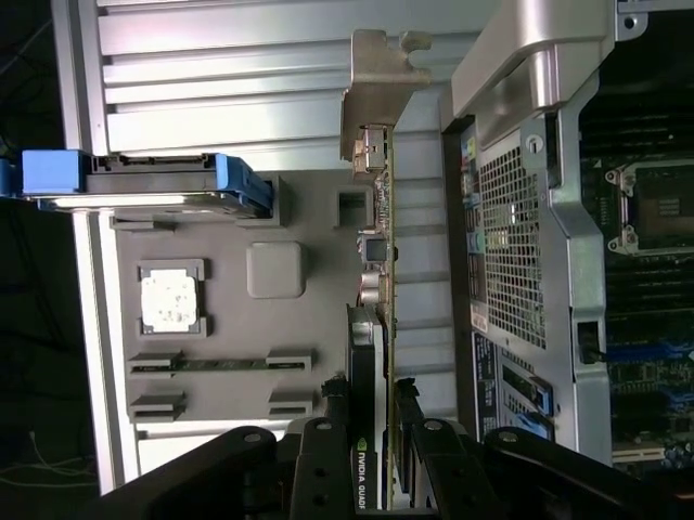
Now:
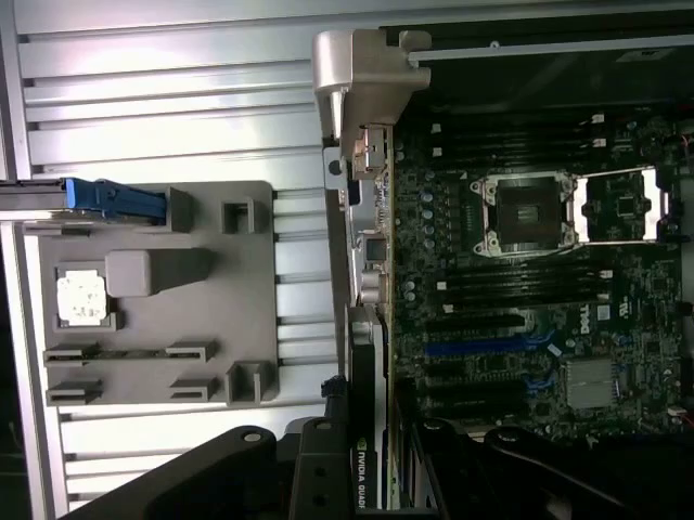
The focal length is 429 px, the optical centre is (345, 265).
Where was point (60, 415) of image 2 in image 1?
[137, 432]
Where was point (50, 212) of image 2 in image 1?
[184, 196]
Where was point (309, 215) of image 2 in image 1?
[420, 207]
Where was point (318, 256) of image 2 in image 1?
[429, 253]
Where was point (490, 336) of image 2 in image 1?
[625, 343]
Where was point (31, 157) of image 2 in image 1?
[110, 143]
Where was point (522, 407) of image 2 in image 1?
[658, 423]
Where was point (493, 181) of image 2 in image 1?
[631, 170]
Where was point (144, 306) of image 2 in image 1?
[235, 310]
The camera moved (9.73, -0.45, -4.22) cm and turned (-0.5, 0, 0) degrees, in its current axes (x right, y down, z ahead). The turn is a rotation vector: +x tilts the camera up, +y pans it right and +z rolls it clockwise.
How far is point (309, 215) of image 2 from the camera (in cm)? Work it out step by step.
Same point in image 1: (420, 207)
Lens distortion: small
Without the rotation = (420, 207) rotated by (0.5, 0, 0) degrees = (420, 203)
Disparity in x = 420 - 309 = 111 px
Pixels from centre = 420 - 345 = 75 px
Depth = (focal length * move right - pixels from centre * move ahead) / disparity = (429 * 9.73 - 75 * (-4.22)) / 111 = (4174.17 - (-316.5)) / 111 = 4490.67 / 111 = 40.5 cm
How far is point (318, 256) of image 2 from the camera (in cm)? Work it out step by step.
Same point in image 1: (429, 253)
Lens distortion: small
Without the rotation = (429, 253) rotated by (0.5, 0, 0) degrees = (429, 249)
Disparity in x = 429 - 318 = 111 px
Pixels from centre = 429 - 345 = 84 px
Depth = (focal length * move right - pixels from centre * move ahead) / disparity = (429 * 9.73 - 84 * (-4.22)) / 111 = (4174.17 - (-354.48)) / 111 = 4528.65 / 111 = 40.8 cm
